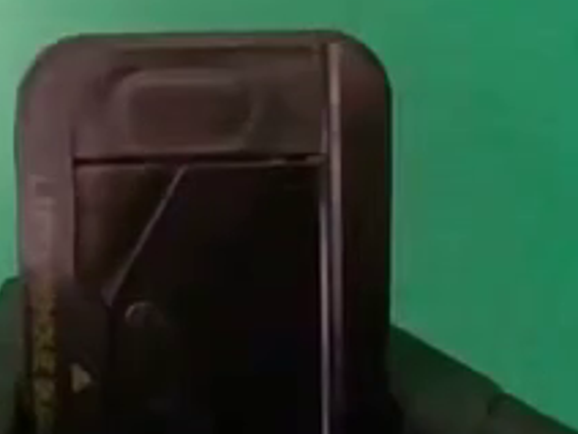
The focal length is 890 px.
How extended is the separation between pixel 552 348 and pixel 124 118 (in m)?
0.149

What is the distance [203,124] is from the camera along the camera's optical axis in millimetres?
77

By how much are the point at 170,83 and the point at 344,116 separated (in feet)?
0.050

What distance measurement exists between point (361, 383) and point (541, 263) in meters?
0.128

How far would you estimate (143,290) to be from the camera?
0.075 metres

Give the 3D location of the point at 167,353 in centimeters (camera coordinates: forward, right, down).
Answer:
(7.6, -1.0, 1.2)

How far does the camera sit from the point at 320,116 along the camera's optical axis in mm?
78

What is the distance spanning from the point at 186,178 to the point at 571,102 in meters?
0.141

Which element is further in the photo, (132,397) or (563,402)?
(563,402)

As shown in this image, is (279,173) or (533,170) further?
(533,170)

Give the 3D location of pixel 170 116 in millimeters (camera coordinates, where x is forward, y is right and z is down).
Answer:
(76, -10, -9)

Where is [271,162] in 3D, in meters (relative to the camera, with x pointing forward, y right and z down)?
(0.077, -0.002, -0.005)

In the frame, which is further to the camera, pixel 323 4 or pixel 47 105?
pixel 323 4

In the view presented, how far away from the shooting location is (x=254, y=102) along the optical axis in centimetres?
7.7

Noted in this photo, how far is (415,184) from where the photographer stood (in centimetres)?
18.9

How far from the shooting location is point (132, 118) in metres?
0.076

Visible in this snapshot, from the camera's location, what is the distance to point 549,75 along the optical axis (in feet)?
0.646

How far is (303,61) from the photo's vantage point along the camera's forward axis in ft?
0.256

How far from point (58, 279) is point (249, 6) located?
4.35 inches

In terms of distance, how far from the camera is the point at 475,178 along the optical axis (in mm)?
193
